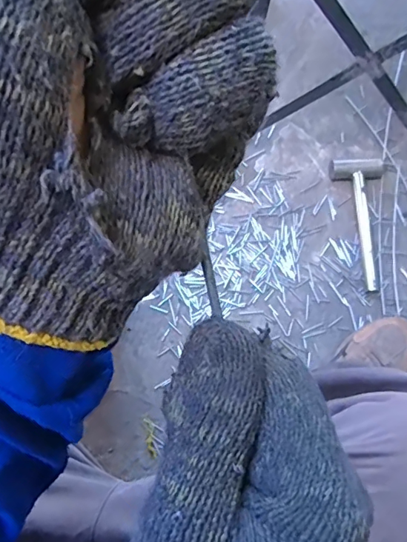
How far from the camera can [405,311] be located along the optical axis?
0.878m

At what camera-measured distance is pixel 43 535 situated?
0.338 meters

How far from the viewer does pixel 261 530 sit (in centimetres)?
14.3

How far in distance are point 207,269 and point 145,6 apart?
74mm

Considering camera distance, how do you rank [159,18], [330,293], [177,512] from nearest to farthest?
1. [159,18]
2. [177,512]
3. [330,293]

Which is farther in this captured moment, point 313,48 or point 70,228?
point 313,48

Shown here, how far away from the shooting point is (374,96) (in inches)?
40.02

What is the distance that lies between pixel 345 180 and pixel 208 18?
2.933 feet

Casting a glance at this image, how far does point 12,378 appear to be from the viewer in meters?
0.143

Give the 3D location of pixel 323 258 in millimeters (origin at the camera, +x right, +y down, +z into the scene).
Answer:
(225, -22, 912)

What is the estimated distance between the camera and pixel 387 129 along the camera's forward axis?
0.984m

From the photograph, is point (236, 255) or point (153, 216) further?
point (236, 255)

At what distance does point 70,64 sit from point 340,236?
87.2 cm

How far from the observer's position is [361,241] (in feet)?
3.018

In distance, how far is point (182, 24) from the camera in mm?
111

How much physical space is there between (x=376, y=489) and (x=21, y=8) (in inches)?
13.80

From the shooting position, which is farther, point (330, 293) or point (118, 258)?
point (330, 293)

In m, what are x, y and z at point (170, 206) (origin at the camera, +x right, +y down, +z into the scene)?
(-0.009, -0.017, 0.127)

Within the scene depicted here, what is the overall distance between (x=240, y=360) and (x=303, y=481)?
0.137 feet

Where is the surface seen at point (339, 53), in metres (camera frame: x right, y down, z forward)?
(0.291, -0.467, 1.072)

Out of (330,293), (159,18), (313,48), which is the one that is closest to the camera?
(159,18)

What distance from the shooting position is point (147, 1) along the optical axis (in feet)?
0.353

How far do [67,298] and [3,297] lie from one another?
17 millimetres
